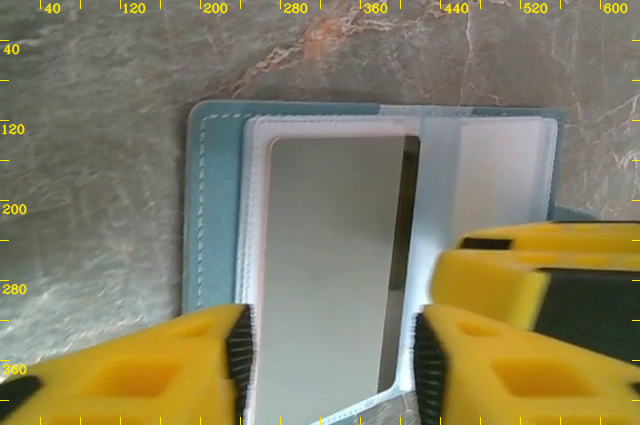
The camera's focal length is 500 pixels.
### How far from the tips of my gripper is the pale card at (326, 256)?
0.047 meters.

